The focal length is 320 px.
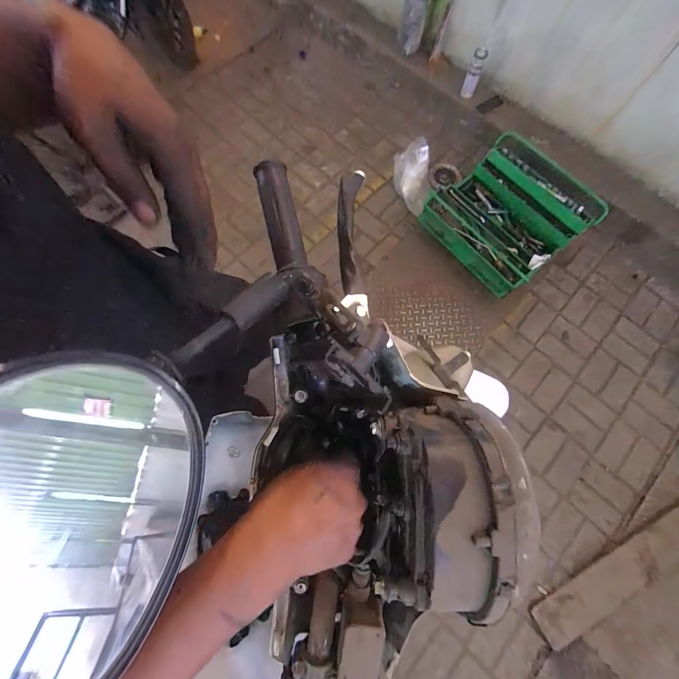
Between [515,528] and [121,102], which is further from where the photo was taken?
[515,528]

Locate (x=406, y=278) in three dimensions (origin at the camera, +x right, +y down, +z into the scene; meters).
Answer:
(0.326, -0.295, 1.542)

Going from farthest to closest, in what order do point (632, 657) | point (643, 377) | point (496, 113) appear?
1. point (496, 113)
2. point (643, 377)
3. point (632, 657)

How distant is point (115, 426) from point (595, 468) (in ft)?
5.527

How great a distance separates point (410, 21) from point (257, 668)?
249.4 cm

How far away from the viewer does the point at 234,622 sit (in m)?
0.210

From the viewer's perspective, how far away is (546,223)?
1.484 meters

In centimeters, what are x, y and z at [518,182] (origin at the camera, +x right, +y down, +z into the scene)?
(86.8, -76.4, 153.9)

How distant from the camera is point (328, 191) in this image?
172.6cm

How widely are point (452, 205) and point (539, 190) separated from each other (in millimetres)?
477

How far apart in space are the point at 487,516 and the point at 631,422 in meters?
1.638

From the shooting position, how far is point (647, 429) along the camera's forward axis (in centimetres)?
135.8

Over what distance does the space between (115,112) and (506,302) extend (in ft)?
5.249

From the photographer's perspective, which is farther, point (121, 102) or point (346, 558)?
point (346, 558)

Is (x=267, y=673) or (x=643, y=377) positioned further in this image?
(x=643, y=377)

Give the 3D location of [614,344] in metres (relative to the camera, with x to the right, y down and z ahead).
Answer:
(1.323, 0.024, 1.522)

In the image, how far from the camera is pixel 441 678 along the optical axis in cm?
108.4

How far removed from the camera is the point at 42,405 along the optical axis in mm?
540

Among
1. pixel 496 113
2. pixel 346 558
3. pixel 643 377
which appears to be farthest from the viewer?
pixel 496 113

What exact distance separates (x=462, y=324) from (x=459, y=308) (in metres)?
0.077

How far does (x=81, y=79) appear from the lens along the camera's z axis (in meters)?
0.197

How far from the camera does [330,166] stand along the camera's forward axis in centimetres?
174.2

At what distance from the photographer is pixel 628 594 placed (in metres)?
1.179
